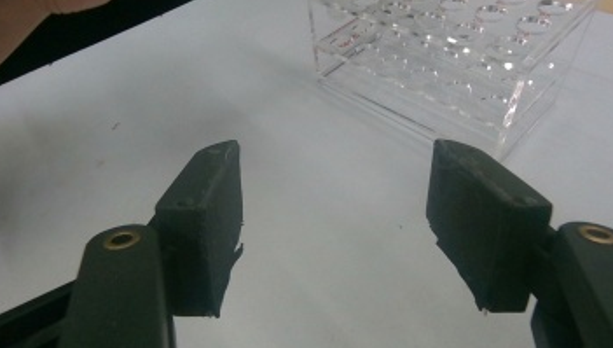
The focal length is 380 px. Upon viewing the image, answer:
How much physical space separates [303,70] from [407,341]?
22.7 cm

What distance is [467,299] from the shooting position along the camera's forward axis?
0.180 metres

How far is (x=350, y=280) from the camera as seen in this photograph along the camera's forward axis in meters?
0.194

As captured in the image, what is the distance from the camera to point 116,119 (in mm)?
308

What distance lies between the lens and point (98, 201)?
251 millimetres

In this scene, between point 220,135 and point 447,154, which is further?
point 220,135

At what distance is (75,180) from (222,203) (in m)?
0.230

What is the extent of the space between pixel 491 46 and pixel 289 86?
16.0 centimetres

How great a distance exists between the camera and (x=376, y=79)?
264 millimetres

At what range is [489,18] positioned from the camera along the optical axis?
0.209 m

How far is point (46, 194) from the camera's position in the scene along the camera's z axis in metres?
0.261

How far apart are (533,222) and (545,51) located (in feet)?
0.479

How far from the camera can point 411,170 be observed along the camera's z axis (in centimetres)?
23.6

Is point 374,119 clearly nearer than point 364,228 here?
No

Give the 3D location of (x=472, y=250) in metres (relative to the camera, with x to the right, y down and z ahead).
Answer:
(0.038, 0.018, 0.086)

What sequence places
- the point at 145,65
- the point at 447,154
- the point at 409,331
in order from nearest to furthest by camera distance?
1. the point at 447,154
2. the point at 409,331
3. the point at 145,65

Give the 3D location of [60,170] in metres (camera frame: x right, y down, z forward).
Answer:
(-0.179, -0.003, 0.275)
